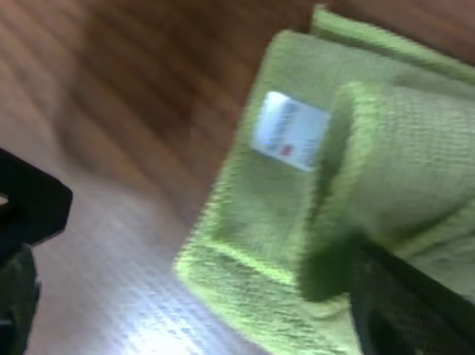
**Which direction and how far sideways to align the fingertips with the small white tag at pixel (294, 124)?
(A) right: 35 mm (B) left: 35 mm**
A

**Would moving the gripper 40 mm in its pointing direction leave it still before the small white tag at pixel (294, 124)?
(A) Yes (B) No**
A

